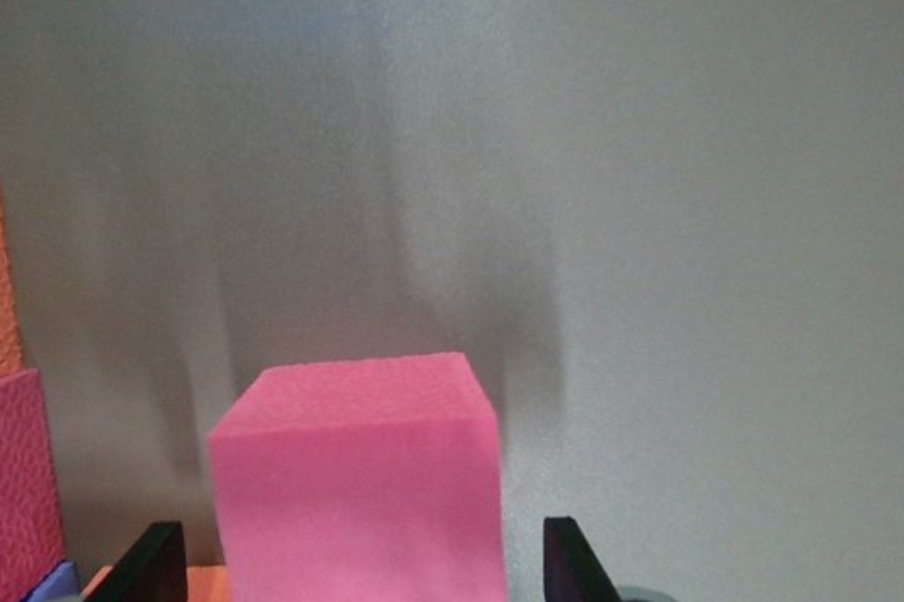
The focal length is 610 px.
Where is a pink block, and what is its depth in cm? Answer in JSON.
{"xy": [358, 467], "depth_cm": 11.5}
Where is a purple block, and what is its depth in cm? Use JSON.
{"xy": [61, 583], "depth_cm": 18.0}
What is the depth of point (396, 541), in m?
0.117
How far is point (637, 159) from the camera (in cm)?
17.9
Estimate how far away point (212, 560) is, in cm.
18.9
